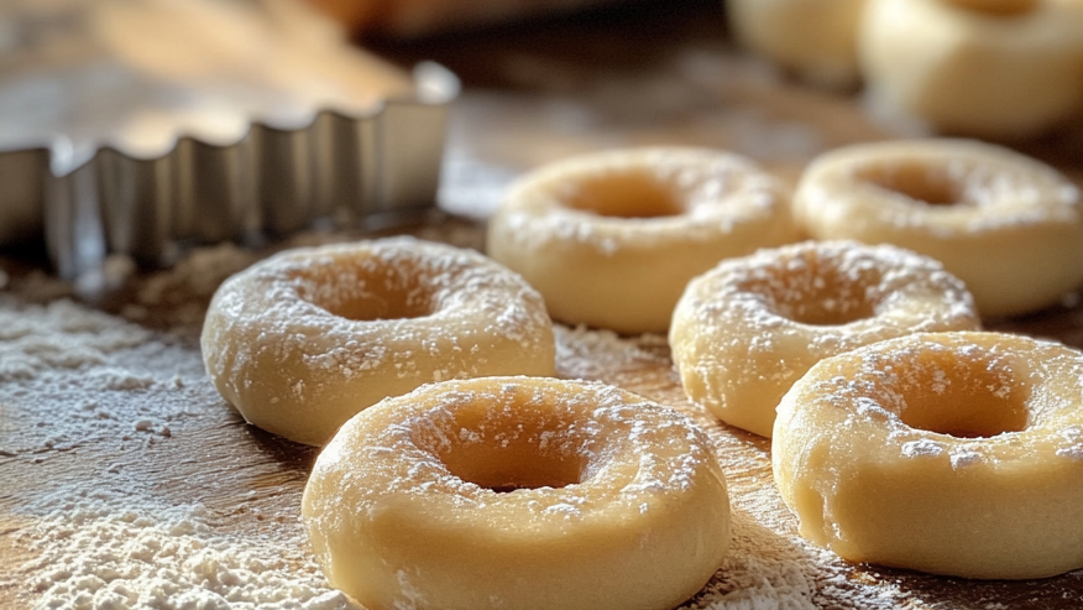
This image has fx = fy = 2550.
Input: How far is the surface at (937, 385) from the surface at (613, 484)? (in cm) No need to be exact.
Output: roughly 7 cm
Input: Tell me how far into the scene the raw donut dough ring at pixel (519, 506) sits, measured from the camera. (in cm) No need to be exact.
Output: I'd say 42 cm.
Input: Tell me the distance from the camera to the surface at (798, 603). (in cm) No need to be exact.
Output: That's 43 cm.
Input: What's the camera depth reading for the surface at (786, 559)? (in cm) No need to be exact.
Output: Its depth is about 44 cm.
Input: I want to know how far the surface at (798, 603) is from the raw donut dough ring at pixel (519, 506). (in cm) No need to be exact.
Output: Looks like 5 cm.
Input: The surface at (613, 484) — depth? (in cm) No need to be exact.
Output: Depth: 43 cm.
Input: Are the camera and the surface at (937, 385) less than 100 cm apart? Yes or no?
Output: yes
